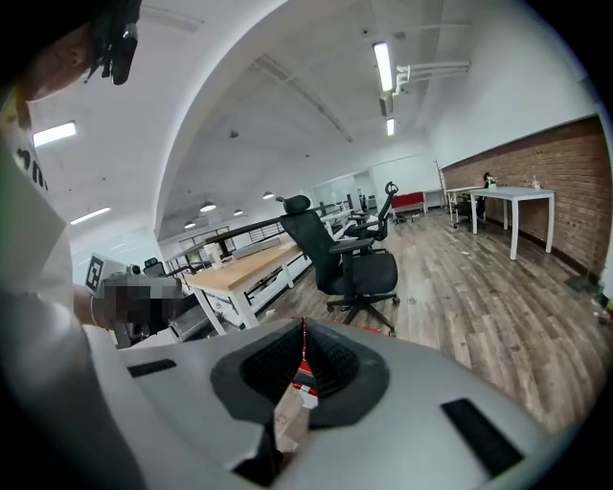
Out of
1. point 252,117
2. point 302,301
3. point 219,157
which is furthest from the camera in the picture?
point 219,157

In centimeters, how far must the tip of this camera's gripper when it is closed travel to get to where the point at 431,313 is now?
135.0

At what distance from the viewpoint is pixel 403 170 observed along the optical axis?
4.311m

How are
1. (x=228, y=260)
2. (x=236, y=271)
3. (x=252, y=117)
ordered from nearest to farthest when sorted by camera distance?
(x=236, y=271) → (x=228, y=260) → (x=252, y=117)

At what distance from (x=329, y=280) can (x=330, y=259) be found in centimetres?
18.6

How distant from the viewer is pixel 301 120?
3033 millimetres

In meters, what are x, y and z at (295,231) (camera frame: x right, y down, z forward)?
(-0.068, -0.119, 1.015)

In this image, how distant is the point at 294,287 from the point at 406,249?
6.222 ft

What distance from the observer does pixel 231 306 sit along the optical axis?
66.43 inches

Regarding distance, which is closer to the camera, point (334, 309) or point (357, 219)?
point (334, 309)

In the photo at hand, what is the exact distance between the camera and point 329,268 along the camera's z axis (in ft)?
3.595

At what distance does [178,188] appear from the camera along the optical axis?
11.565 ft

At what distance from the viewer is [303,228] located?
42.97 inches

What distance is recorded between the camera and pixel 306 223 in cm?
115.9

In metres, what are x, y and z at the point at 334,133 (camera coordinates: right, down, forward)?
(1.007, -3.903, 4.138)

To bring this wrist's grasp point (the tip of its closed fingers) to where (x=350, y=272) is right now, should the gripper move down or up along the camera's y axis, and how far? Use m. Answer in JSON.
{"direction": "down", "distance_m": 0.083}

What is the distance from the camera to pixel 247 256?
1.114 meters

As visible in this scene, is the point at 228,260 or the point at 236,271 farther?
the point at 228,260

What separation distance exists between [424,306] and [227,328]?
6.498 ft

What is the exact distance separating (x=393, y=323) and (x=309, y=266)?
1.761 m

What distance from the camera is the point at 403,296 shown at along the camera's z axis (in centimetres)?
118.8

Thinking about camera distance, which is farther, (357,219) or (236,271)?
(357,219)

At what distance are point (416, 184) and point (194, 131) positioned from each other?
607.9cm

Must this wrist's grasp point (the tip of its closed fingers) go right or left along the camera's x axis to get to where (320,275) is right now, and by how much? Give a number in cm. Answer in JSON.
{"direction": "right", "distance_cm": 11.4}

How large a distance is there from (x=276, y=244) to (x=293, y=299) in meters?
0.843

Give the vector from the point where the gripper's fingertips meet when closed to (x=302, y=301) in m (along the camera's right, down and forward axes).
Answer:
(-0.028, 0.580, 1.533)

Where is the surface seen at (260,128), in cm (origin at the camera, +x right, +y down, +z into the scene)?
(-111.1, -294.7, 290.1)
